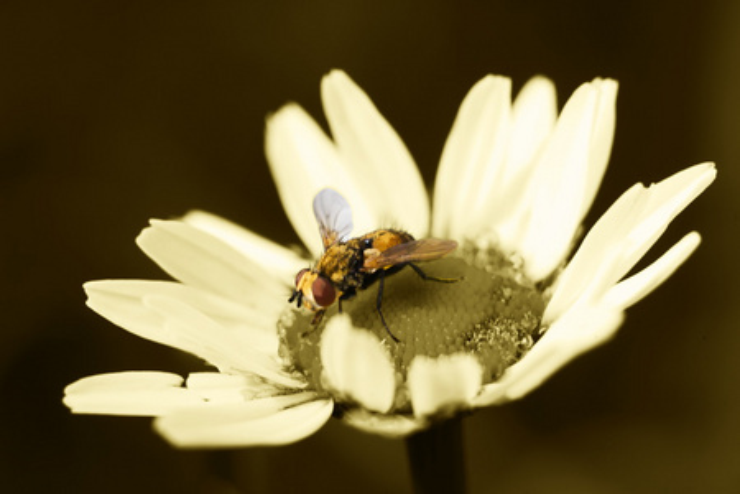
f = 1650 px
Q1. Bigger object, the flower disc florets at (x=433, y=318) or the daisy at (x=434, y=323)? answer pls
A1. the daisy

Q2. How far is the white petal at (x=188, y=326) from where the picture was taken?
A2. 3.4 in

